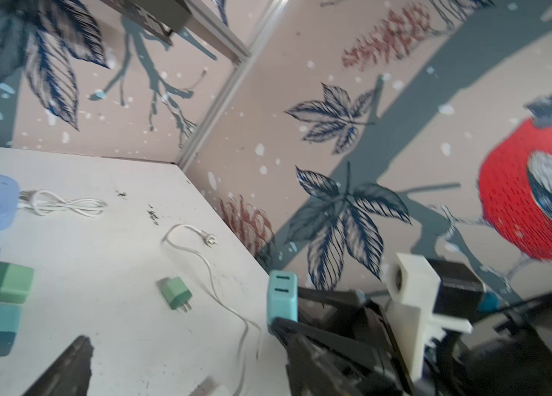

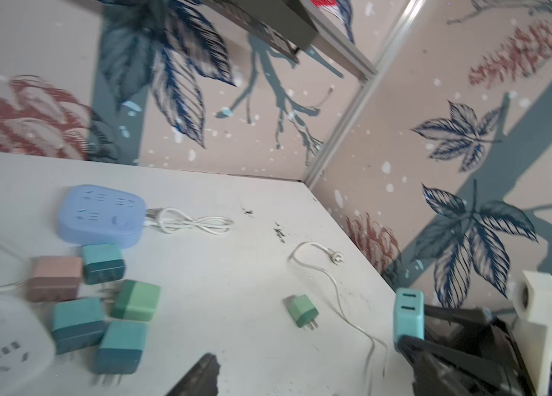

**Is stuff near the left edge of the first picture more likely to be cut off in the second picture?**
No

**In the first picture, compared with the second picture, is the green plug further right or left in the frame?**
Left

